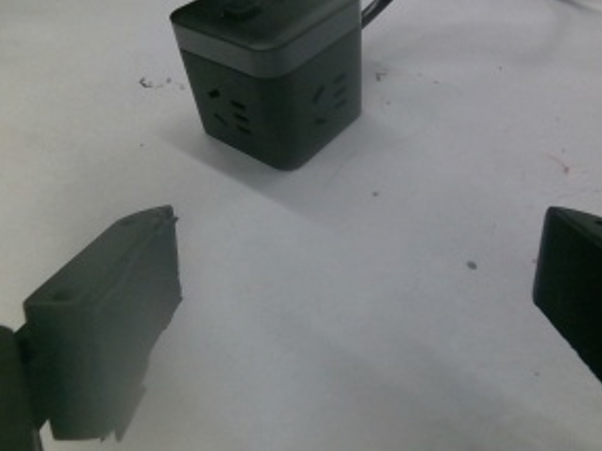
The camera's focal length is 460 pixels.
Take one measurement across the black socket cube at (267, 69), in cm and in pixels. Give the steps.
Real size ≈ 7.3 cm
Edge pixels: (187, 69), (360, 69)
Size in pixels = 360 - 187 = 173 px
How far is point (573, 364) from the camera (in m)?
0.128
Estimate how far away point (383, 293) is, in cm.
14.9
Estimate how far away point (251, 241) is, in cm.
17.0
